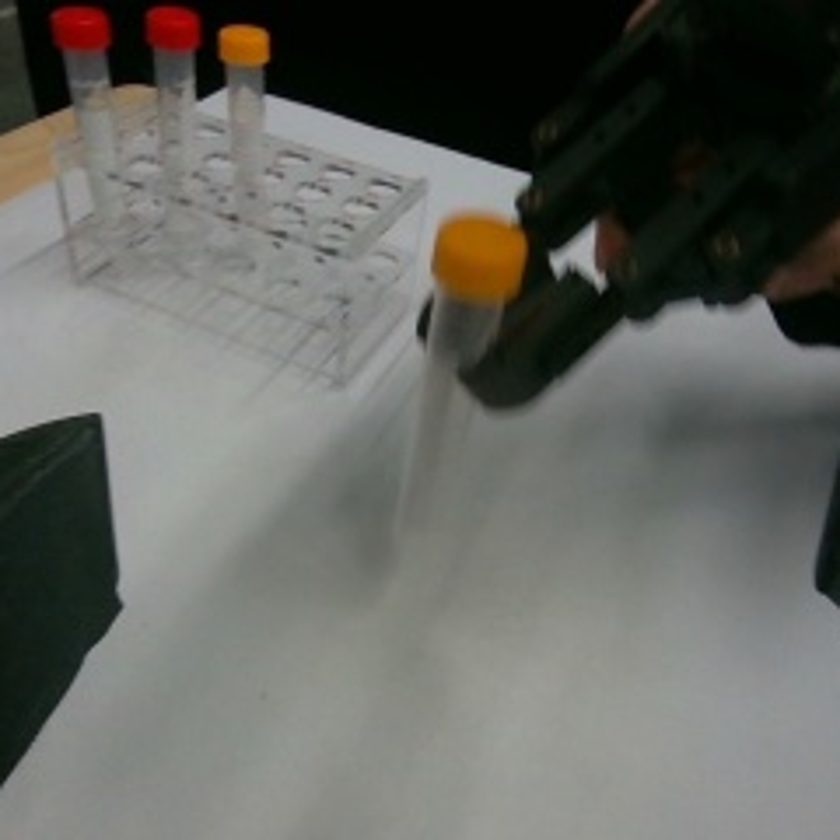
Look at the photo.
Edge to edge, the orange cap at pixel 481,253 spans 2.1 centimeters.
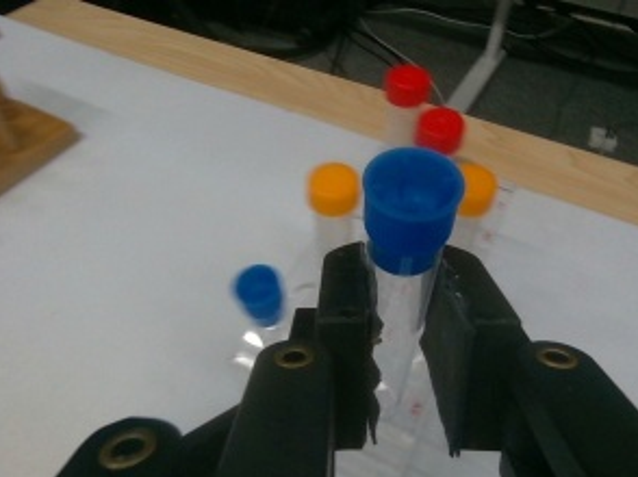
Edge to edge, the blue cap at pixel 413,178 spans 1.4 centimeters.
